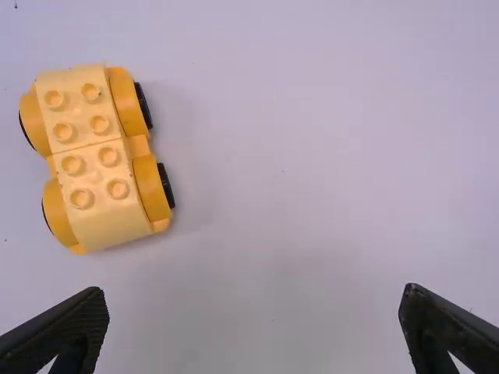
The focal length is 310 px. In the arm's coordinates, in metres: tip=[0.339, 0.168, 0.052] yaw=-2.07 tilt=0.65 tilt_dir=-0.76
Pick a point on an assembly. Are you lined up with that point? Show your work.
Assembly: pixel (97, 156)
Spot straight below the gripper: (224, 274)
Error right in the picture ≈ -0.062 m
Error up in the picture ≈ 0.057 m
Picture right, in the arm's axes = (cos(yaw), sin(yaw)) = (cos(-2.07), sin(-2.07)) = (-0.479, -0.878)
Picture up, in the arm's axes = (-sin(yaw), cos(yaw)) = (0.878, -0.479)
Move = error right × picture right + error up × picture up = -0.062 × (-0.479, -0.878) + 0.057 × (0.878, -0.479) = (0.080, 0.027) m
Target = tip + move = (0.339, 0.168) + (0.080, 0.027) = (0.419, 0.195) m
Length of the move = √(0.080² + 0.027²) = 0.084 m
Lined up (within 0.02 m)? 0.084 ≥ 0.02, so no
